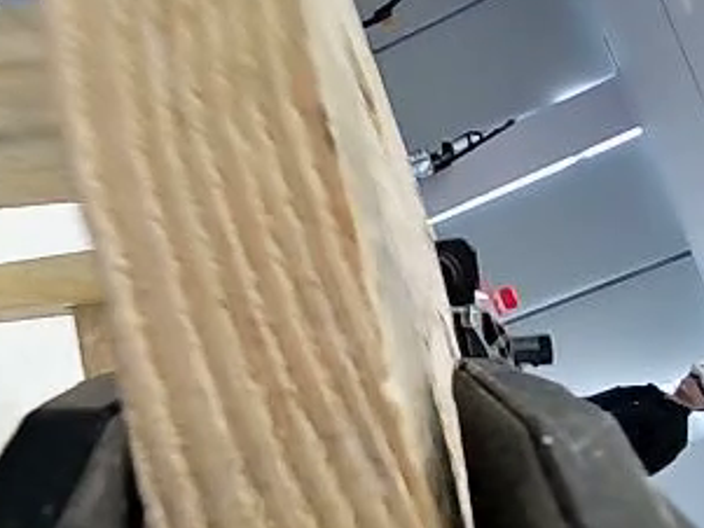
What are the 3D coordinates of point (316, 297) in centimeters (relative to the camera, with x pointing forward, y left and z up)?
(6.7, 0.3, -0.3)

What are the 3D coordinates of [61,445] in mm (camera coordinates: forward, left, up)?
(70, 30, -18)

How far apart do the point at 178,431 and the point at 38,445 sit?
0.017m

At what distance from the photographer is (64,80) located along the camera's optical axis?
0.073 metres

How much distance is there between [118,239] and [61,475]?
2.3 centimetres

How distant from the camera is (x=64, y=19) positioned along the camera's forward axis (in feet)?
0.243

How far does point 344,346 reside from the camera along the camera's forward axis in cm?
6.5

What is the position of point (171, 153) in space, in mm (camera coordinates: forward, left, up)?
(71, 18, 11)

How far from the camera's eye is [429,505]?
0.061m

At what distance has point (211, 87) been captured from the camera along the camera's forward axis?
0.073 metres

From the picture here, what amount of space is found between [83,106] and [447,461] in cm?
5.2

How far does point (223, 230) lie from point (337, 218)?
0.011 metres

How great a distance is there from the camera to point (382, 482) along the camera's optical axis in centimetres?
6.2

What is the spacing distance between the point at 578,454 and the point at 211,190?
0.044 meters

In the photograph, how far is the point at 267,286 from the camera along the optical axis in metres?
0.067

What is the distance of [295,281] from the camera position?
0.221 ft

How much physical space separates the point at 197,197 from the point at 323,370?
2.1 cm

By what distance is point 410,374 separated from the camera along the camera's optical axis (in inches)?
2.74
